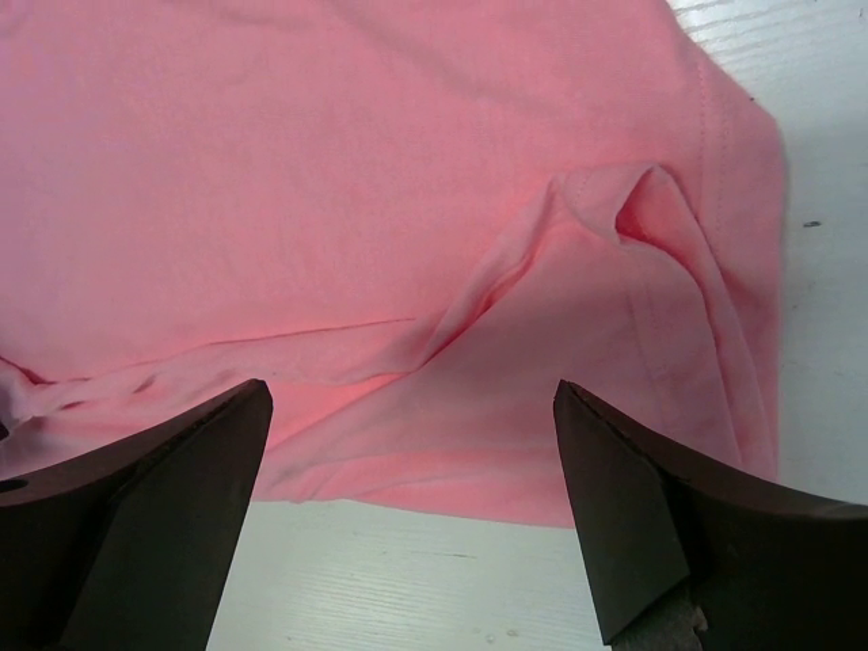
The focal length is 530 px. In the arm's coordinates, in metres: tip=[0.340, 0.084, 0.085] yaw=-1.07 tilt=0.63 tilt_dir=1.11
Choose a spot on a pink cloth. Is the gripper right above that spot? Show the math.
Pink cloth: at (414, 213)
Where the gripper would land: (490, 313)
Error right in the image ~ -0.032 m
Error up in the image ~ 0.037 m
Image right, in the arm's axes = (cos(yaw), sin(yaw)) = (cos(-1.07), sin(-1.07)) = (0.480, -0.877)
Image up, in the arm's axes = (-sin(yaw), cos(yaw)) = (0.877, 0.480)
Move = error right * image right + error up * image up = -0.032 * (0.480, -0.877) + 0.037 * (0.877, 0.480) = (0.017, 0.046) m
Target = tip + move = (0.340, 0.084) + (0.017, 0.046) = (0.357, 0.130) m
Length of the move = sqrt(0.017**2 + 0.046**2) = 0.049 m
Lined up (within 0.02 m)? 0.049 >= 0.02, so no
